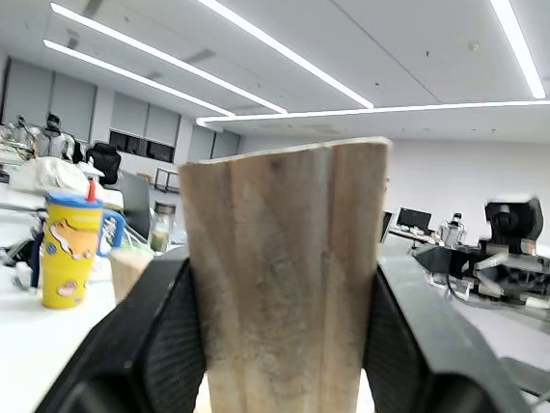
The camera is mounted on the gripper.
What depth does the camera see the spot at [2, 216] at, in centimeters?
Roughly 87.1 cm from the viewpoint.
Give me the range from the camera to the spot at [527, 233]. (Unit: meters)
It's about 0.318 m away.
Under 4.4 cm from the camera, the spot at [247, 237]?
No.
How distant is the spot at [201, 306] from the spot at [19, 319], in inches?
It comes to 23.5 in.
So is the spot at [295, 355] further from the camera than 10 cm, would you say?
No.
